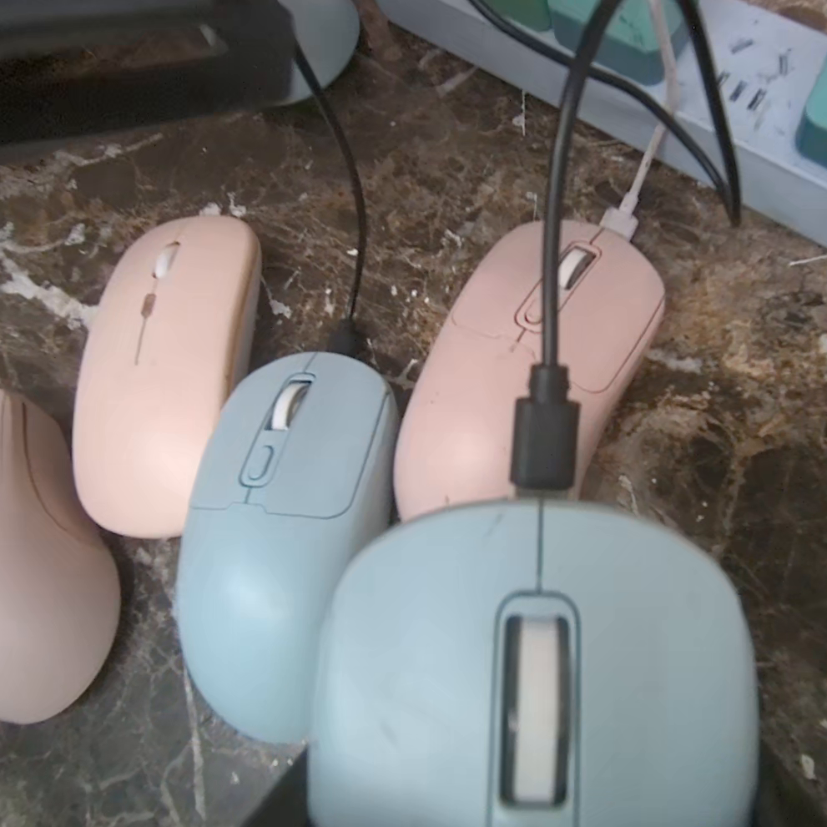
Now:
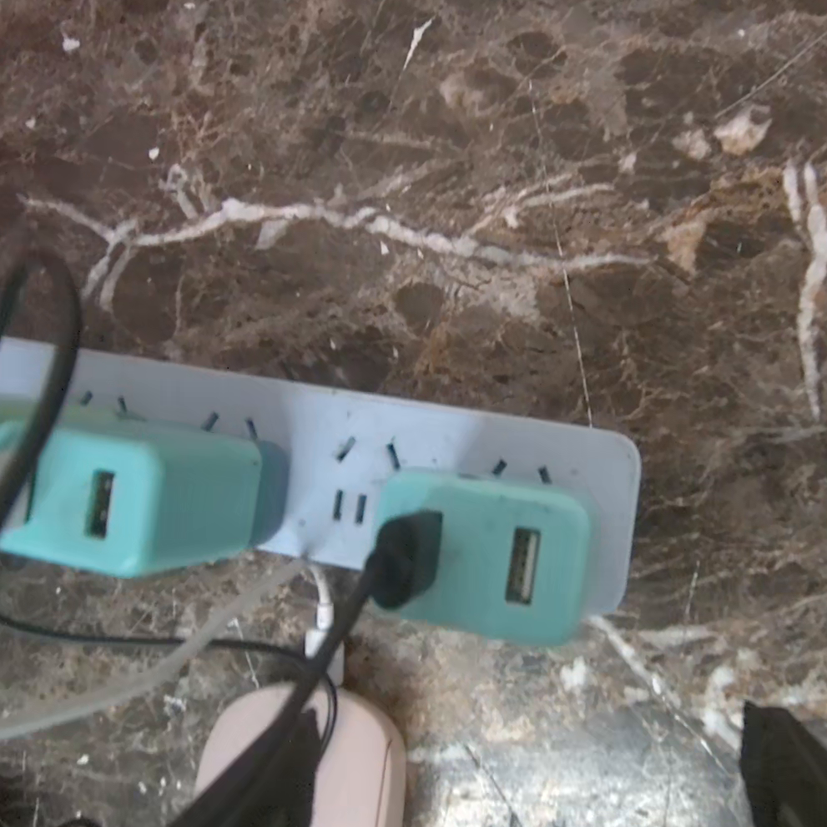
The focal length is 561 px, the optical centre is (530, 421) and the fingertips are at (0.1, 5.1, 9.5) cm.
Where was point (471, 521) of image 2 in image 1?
out of view
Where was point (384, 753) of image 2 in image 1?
[654, 312]
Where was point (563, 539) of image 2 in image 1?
out of view
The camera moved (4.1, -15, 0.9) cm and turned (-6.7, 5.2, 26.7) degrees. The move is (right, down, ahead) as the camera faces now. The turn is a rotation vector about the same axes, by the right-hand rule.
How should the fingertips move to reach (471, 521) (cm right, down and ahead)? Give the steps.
In image 1: out of view, so can't triangulate
Estimated depth ≈ 10.1 cm
Right of the camera = (x − centre x) × depth / focal length = (471 − 530) × 10.1 / 561 = -1.1 cm
Down from the camera = (y − centre y) × depth / focal length = (521 − 421) × 10.1 / 561 = 1.8 cm
From the fingertips = (right, down, depth) − fingertips = (-1.1, 1.8, 10.1) − (0.1, 5.1, 9.5) = (-1.2, -3.3, 0.6) cm
Would the fingertips close on that exact spot? no
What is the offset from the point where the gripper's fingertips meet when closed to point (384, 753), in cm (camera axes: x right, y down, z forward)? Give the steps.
In image 1: (654, 312)
Lens distortion: small
Without the rotation = (654, 312) rotated by (6.7, -5.2, -26.7) degrees = (528, 212)
Disparity in y = 212 − 753 = -541 px
Pixels from centre = 212 − 421 = -209 px
Depth = (focal length × move down − pixels from centre × move ahead) / disparity = (561 × (-15) − (-209) × 0.9) / (-541) = (-8415 − (-188.1)) / (-541) = -8226.9 / (-541) = 15.2 cm
Right of the camera ≈ -4.0 cm
Down from the camera ≈ 8.4 cm
From the fingertips = (right, down, depth) − fingertips = (-4.0, 8.4, 15.2) − (0.1, 5.1, 9.5) = (-4.1, 3.3, 5.7) cm
Would the fingertips close on that exact spot? no
